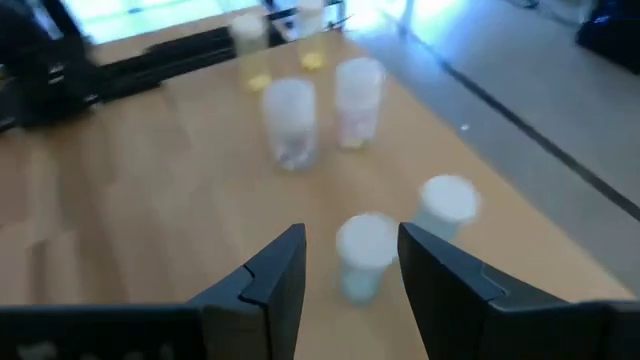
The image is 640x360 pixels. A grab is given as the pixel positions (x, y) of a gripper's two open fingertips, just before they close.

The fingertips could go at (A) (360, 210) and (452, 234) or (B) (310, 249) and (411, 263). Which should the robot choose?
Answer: B

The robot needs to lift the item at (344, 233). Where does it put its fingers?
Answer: [[316, 254], [406, 278]]

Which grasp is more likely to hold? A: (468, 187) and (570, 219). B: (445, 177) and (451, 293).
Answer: B

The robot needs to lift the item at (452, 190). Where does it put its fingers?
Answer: [[394, 205], [476, 251]]

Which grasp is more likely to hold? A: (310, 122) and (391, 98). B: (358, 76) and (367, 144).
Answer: B

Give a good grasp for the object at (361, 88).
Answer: [[320, 104], [393, 110]]

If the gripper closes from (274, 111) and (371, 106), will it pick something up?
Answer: No

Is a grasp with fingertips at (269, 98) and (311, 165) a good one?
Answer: Yes

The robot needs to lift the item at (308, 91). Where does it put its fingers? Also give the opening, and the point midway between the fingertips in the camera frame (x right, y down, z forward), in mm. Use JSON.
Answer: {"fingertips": [[260, 132], [322, 126]], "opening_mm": 44, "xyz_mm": [-24, -36, 227]}

